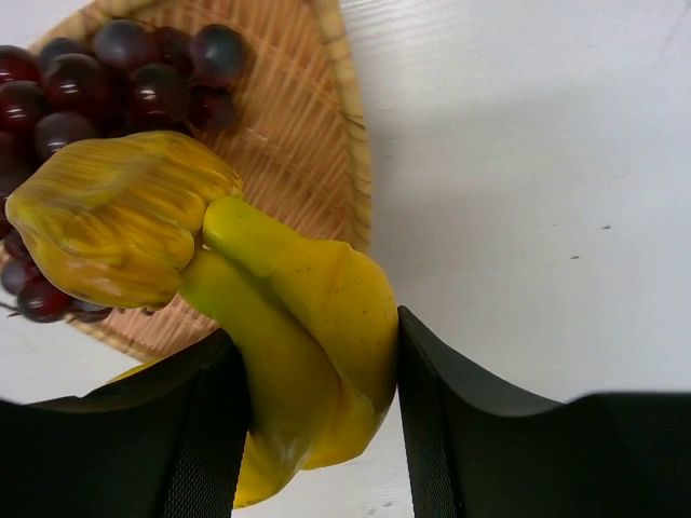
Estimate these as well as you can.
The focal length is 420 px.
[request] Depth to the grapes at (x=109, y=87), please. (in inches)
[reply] 5.4in
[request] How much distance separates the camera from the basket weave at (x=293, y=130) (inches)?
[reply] 7.2in
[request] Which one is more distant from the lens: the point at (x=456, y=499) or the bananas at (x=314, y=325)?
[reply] The bananas at (x=314, y=325)
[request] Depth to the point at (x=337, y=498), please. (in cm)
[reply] 32.9cm
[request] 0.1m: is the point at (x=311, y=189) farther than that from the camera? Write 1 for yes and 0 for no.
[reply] 1
